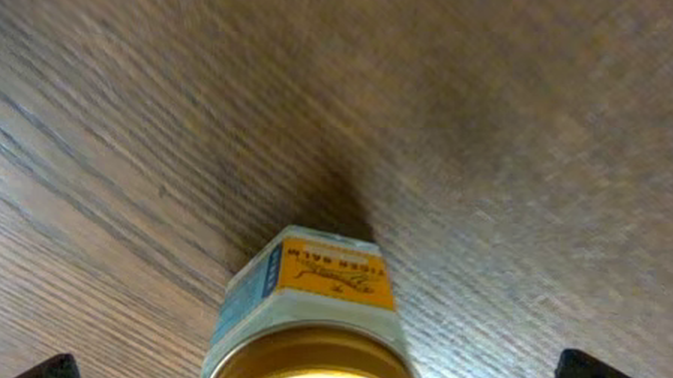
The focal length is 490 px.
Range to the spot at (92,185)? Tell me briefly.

11.5 cm.

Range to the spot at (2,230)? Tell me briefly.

11.8 cm.

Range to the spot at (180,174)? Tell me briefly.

11.5 cm.

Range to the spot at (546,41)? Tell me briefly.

11.0 cm.

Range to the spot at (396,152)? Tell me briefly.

11.6 cm.

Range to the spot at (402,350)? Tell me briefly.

8.6 cm.

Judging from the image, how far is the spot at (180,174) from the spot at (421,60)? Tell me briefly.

I get 6.2 cm.

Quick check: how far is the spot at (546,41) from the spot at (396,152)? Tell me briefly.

Around 4.1 cm.

